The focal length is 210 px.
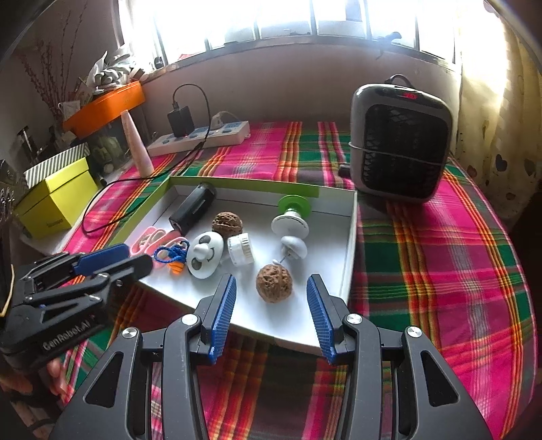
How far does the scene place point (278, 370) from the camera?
0.122 metres

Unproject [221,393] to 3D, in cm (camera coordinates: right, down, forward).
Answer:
(-3.4, 12.0, 11.2)

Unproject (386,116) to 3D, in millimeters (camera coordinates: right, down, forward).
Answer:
(112, -106, 157)

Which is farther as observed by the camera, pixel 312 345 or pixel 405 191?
pixel 405 191

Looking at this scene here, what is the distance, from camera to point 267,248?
0.198 metres

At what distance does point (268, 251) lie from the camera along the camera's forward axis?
195 millimetres

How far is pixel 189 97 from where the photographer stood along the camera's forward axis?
1.545ft

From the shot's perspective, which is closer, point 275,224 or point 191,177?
point 275,224

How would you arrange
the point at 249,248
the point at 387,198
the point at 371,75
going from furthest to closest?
the point at 371,75, the point at 387,198, the point at 249,248

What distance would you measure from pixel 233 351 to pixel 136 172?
1.438ft

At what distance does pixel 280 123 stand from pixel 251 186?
0.295 m

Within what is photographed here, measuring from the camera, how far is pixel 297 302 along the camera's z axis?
0.516ft

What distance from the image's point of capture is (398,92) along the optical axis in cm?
14.0

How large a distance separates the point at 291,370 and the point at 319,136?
0.379 metres

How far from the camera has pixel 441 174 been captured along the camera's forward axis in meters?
0.165

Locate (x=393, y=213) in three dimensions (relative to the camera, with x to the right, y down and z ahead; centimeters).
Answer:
(14.0, -1.5, 20.6)

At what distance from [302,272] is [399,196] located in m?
0.145

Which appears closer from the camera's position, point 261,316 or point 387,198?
point 261,316

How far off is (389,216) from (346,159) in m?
0.135

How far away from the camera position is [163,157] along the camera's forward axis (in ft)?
1.374

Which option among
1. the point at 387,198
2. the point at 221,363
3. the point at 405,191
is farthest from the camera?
the point at 387,198

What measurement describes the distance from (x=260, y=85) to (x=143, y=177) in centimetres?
35.1

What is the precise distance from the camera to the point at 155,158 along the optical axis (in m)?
0.425
